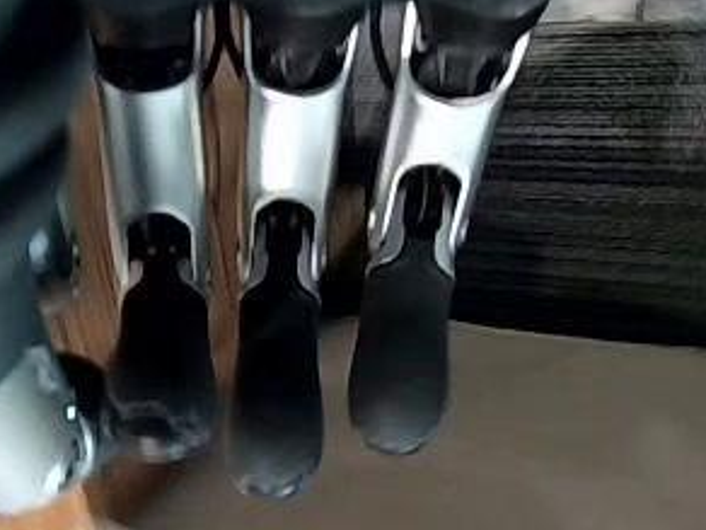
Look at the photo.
The distance from the camera to the point at (308, 209) comes out to 0.13 metres.
The distance from the camera to the point at (409, 3) comes out to 0.10 metres.
The distance from the camera to the point at (429, 216) comes out to 0.13 metres.
The distance from the camera to the point at (177, 228) comes out to 0.13 metres.
The distance from the camera to the point at (426, 68) comes out to 0.12 metres.
The distance from the camera to the point at (475, 76) comes out to 0.11 metres.
Measured from the camera, the point at (395, 267) is 0.13 metres away.
